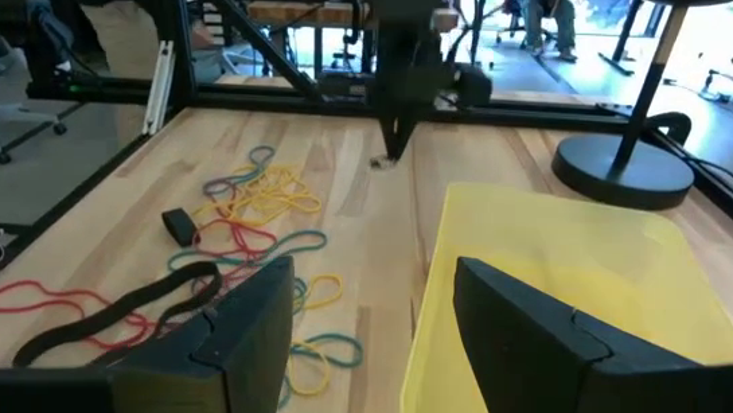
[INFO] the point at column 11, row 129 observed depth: 99 in.
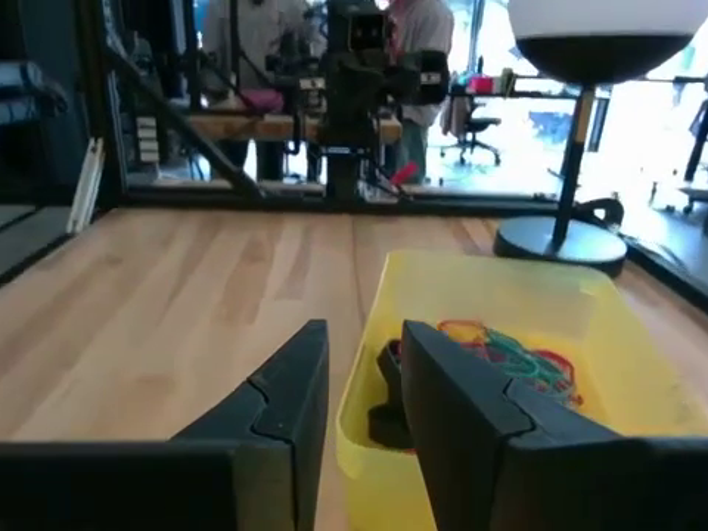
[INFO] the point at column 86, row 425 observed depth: 12 in.
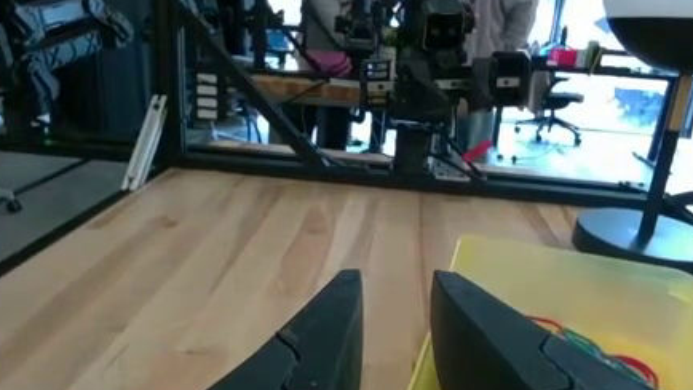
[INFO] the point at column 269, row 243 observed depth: 22 in.
